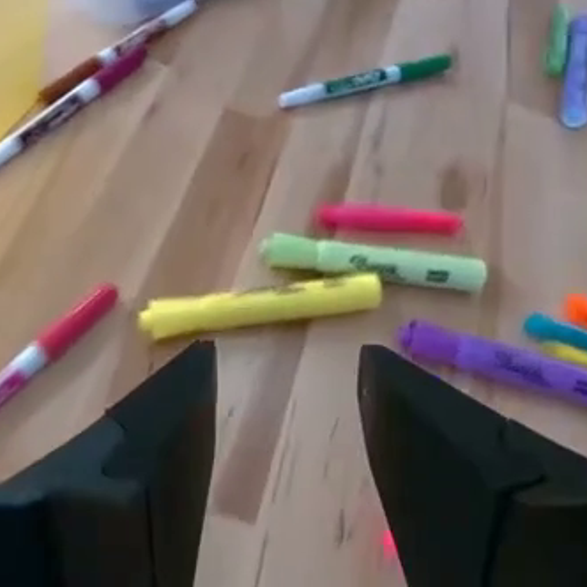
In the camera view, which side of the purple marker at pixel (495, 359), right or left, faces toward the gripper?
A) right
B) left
B)

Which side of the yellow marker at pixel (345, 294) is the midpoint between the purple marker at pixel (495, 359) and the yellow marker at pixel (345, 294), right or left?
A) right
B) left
A)

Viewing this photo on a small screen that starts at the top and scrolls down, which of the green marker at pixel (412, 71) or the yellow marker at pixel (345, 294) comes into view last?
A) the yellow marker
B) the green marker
A)

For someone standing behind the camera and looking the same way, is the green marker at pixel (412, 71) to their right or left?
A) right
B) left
A)

